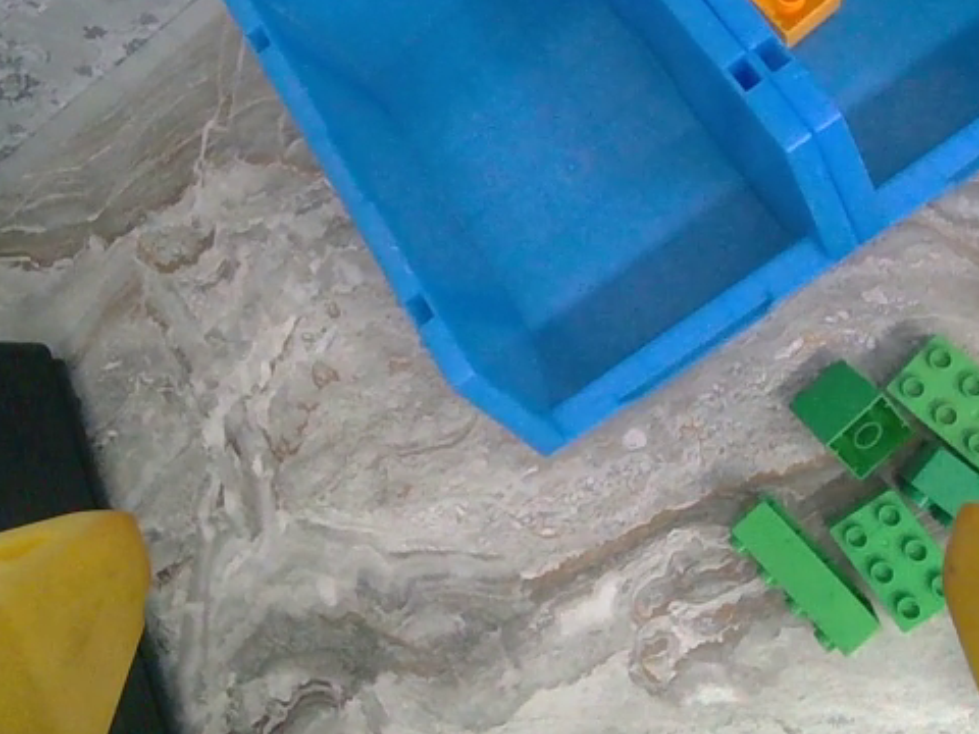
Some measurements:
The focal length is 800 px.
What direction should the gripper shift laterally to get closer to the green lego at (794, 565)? Right.
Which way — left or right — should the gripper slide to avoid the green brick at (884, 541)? Left.
